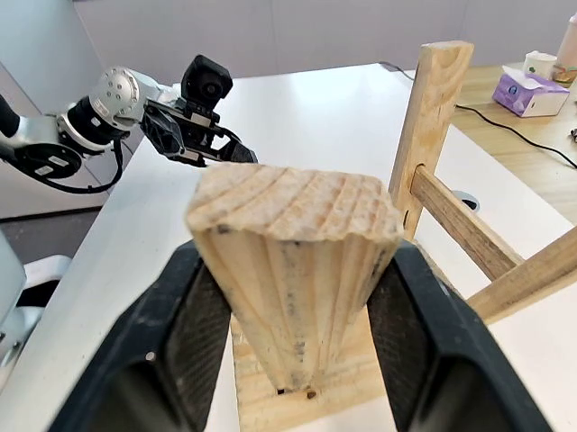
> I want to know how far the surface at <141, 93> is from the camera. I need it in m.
0.324 meters
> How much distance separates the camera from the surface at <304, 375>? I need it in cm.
12.6 centimeters
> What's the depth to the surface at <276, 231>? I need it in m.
0.060 meters
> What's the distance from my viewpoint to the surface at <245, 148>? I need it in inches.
12.9 inches
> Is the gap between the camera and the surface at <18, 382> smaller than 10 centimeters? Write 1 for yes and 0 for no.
0
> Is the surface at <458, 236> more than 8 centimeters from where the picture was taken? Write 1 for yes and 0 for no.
1
